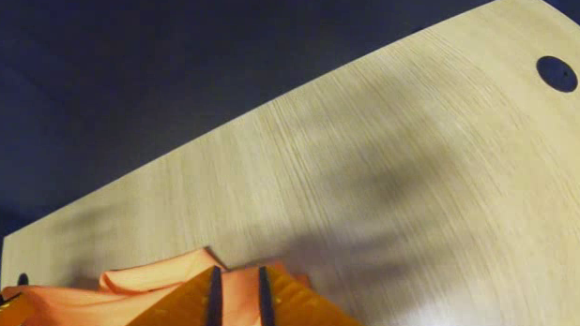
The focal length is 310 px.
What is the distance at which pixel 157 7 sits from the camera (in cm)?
16.2

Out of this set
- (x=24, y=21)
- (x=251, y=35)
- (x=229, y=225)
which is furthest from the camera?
(x=229, y=225)

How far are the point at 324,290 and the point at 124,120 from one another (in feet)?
0.791

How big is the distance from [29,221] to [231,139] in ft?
1.435

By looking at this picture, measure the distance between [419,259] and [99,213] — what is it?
35.2 cm

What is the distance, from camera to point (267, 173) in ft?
0.869

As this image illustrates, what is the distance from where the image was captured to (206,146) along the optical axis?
30.8cm

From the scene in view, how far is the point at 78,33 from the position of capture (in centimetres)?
15.3

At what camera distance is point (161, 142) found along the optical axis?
301 mm

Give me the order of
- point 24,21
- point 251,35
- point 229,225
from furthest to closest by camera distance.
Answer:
point 229,225 → point 251,35 → point 24,21

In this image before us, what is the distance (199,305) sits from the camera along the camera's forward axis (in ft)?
0.345

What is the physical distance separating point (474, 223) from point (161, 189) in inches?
11.58

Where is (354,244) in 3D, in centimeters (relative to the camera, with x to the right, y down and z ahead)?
(4.8, 6.6, 20.7)

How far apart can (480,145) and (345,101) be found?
0.132 metres

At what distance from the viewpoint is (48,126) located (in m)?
0.219

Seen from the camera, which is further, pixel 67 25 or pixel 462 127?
pixel 462 127

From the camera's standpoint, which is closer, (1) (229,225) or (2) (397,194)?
(2) (397,194)

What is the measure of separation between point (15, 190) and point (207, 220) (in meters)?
0.308

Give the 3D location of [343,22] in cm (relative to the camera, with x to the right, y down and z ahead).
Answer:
(5.1, -13.2, 22.7)

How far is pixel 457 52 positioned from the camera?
9.88 inches

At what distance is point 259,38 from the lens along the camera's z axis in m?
0.219

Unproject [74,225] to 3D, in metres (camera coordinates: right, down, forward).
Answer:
(-0.287, 0.104, 0.327)

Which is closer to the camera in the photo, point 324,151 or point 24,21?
point 24,21
